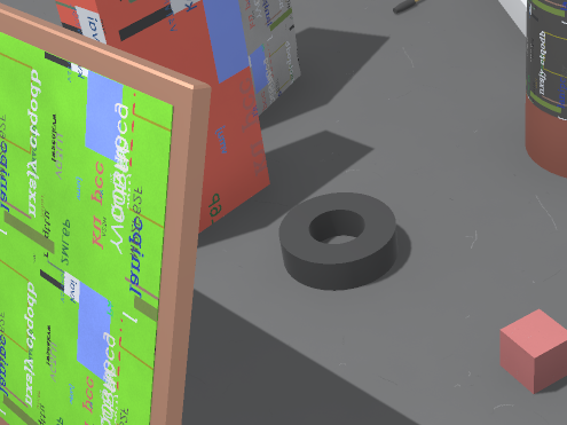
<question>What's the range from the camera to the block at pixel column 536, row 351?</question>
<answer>About 44.9cm.</answer>
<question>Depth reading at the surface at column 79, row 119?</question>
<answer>About 36.8cm.</answer>
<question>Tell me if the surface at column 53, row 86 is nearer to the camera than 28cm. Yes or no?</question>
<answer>No.</answer>
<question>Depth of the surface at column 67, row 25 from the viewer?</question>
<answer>About 51.8cm.</answer>
